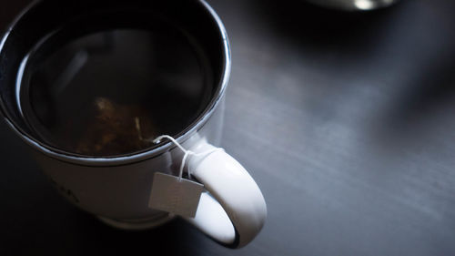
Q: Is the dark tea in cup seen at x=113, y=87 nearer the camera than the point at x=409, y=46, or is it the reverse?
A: the dark tea in cup seen at x=113, y=87
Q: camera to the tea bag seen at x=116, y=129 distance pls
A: approx. 31.1 cm
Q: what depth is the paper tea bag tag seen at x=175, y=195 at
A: approx. 27.9 cm
